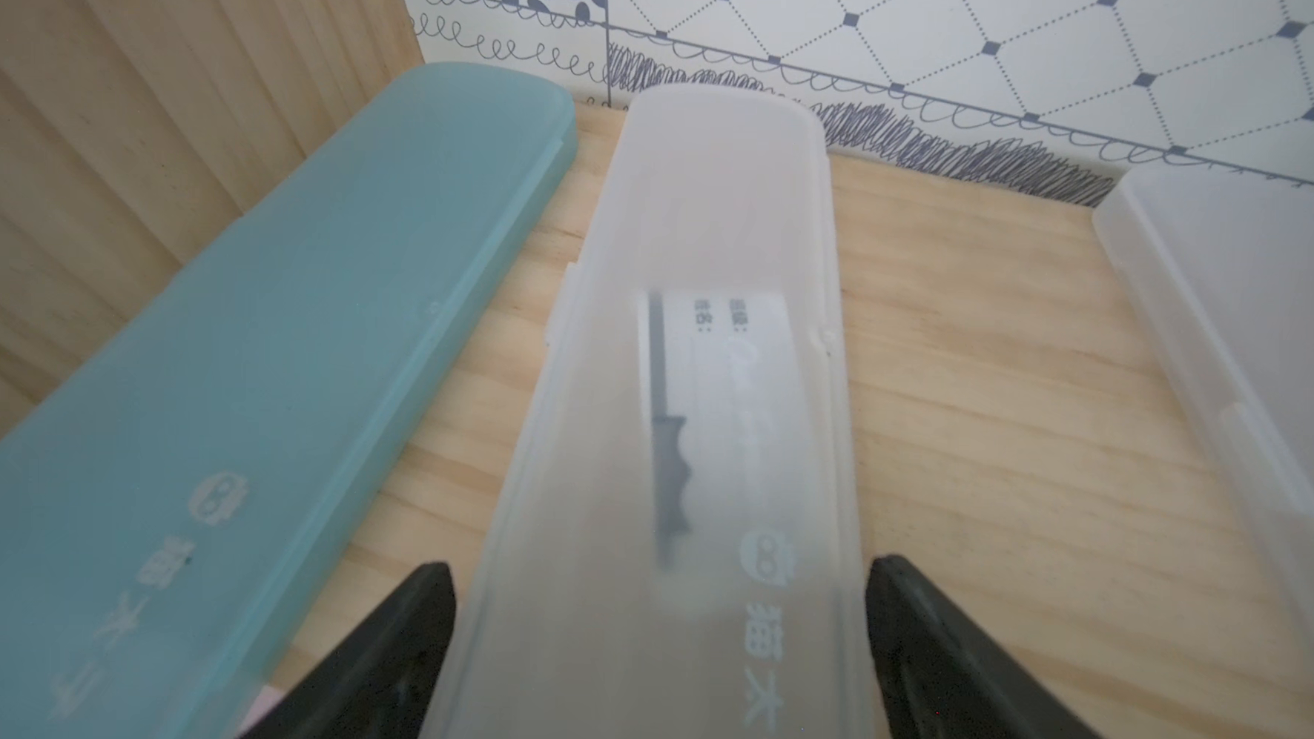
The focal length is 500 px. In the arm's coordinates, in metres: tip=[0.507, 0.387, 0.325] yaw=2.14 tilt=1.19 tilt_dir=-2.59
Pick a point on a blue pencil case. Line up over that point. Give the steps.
Blue pencil case: pixel (219, 405)
Going straight down, the gripper lands at: (653, 606)
Gap right in the image: about -0.098 m
Gap up in the image: about 0.032 m
Image right, in the arm's axes = (cos(yaw), sin(yaw)) = (cos(2.14), sin(2.14)) = (-0.539, 0.842)
Image up, in the arm's axes = (-sin(yaw), cos(yaw)) = (-0.842, -0.539)
Move = gap right * image right + gap up * image up = -0.098 * (-0.539, 0.842) + 0.032 * (-0.842, -0.539) = (0.026, -0.100) m
New position = tip + move = (0.507, 0.387) + (0.026, -0.100) = (0.533, 0.287) m
Length of the move = sqrt(0.026^2 + (-0.100)^2) = 0.103 m
Already lined up (within 0.02 m)? 0.103 >= 0.02, so no
